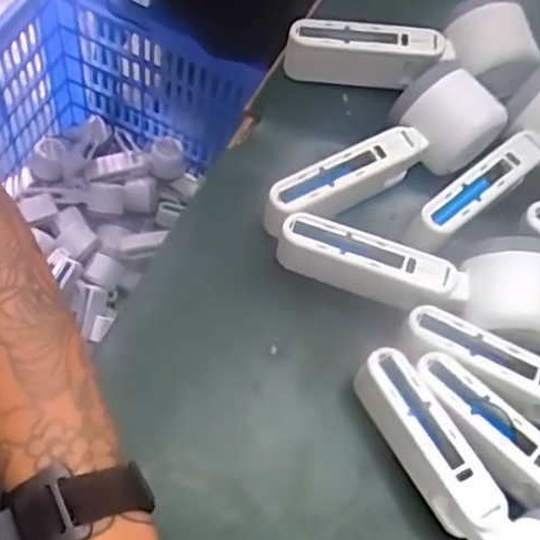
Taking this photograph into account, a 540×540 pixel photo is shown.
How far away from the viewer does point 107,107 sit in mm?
1060

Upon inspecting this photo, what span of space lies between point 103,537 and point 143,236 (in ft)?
2.485

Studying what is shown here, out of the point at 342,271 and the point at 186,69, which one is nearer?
the point at 342,271

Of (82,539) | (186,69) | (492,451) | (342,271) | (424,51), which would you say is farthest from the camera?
(186,69)

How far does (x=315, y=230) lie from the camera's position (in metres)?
0.406

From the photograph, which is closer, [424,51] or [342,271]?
[342,271]

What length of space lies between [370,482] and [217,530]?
0.089 meters

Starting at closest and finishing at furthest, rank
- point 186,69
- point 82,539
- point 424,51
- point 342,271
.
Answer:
point 82,539 < point 342,271 < point 424,51 < point 186,69

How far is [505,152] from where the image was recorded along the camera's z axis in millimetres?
440

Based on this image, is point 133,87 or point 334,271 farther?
point 133,87

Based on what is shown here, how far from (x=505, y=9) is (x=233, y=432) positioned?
31.4 centimetres

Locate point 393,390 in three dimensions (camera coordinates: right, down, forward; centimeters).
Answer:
(6.5, 6.5, 37.9)

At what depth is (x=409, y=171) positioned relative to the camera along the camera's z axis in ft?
1.522

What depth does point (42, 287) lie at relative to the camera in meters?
0.344

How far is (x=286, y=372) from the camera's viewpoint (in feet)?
1.360

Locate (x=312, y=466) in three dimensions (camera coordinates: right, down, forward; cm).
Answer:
(2.3, 11.0, 39.0)

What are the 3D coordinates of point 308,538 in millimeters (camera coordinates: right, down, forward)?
(20, 146, 378)

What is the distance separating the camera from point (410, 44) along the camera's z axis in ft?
1.494

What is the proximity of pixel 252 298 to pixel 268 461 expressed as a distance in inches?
3.89

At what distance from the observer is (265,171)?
447 mm

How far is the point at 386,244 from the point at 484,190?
7.1 cm

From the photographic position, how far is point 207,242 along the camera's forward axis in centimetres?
43.4
